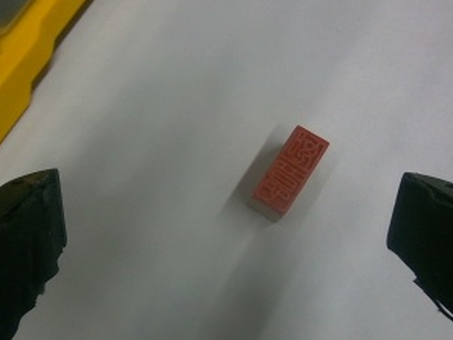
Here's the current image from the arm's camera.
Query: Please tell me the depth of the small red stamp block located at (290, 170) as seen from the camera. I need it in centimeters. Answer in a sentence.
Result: The small red stamp block located at (290, 170) lies at roughly 12.7 cm from the camera.
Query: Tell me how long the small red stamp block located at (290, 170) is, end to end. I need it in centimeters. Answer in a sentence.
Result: The physical length of the small red stamp block located at (290, 170) comes to roughly 3.4 cm.
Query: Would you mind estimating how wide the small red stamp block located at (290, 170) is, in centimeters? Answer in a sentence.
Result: The breadth of the small red stamp block located at (290, 170) is about 1.4 cm.
